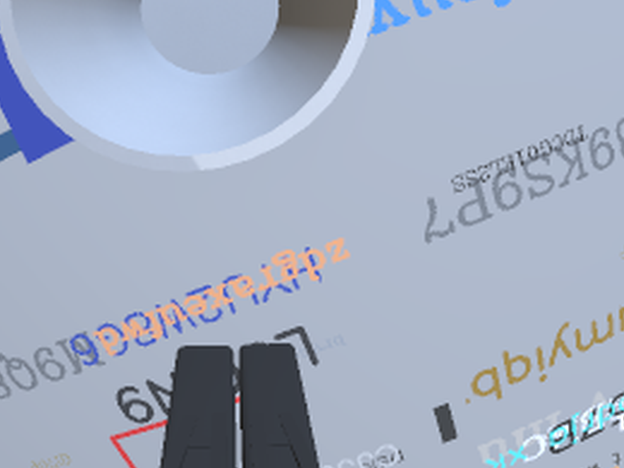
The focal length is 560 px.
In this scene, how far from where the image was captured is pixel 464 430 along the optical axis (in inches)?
9.12

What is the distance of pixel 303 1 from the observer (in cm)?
13.3

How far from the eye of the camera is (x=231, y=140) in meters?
0.105

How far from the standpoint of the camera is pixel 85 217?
18.3 centimetres

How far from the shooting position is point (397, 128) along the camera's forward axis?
0.605 feet

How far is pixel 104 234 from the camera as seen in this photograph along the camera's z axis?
0.186 meters

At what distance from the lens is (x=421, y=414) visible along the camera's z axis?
22.6 cm

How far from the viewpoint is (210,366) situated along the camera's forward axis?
0.087 meters
